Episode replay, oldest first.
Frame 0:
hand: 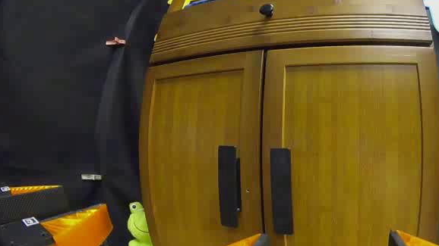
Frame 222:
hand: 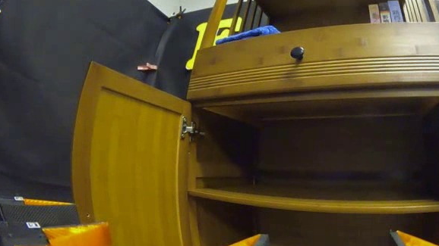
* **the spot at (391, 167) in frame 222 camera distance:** 52.7 cm
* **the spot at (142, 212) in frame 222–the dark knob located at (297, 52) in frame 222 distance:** 45.0 cm
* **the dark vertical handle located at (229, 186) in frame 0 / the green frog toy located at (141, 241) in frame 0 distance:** 43.1 cm
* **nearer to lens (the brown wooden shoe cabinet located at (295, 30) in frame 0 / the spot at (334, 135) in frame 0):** The spot at (334, 135) in frame 0
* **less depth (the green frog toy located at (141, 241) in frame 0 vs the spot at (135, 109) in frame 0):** The green frog toy located at (141, 241) in frame 0
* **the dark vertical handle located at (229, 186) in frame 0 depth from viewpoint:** 37.4 cm
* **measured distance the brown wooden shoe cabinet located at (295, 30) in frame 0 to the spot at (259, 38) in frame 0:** 6.8 cm
